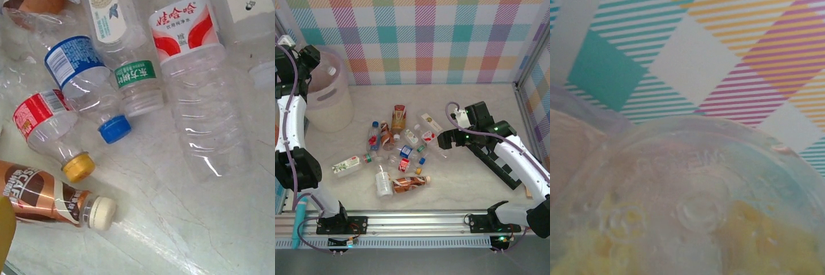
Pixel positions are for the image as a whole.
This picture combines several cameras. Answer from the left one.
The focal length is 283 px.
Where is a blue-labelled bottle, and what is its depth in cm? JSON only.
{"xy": [77, 68], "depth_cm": 28.0}
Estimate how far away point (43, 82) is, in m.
0.34
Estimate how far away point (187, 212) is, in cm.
28.2
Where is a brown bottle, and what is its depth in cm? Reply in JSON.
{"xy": [24, 189], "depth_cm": 28.4}
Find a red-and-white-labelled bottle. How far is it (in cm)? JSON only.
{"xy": [185, 31], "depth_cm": 24.1}
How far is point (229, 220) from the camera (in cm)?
26.9
